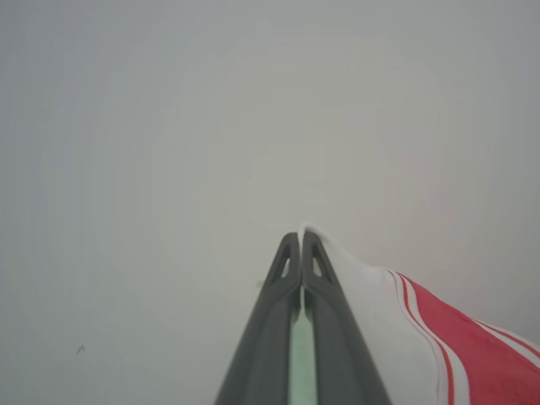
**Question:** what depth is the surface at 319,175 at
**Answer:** 26.5 cm

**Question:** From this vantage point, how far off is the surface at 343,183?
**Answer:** 26.6 cm

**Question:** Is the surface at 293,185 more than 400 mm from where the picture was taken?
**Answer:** no

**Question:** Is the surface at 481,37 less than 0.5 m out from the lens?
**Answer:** yes

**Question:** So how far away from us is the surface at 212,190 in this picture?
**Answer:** 25.9 cm

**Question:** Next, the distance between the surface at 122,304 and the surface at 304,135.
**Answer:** 22.3 cm

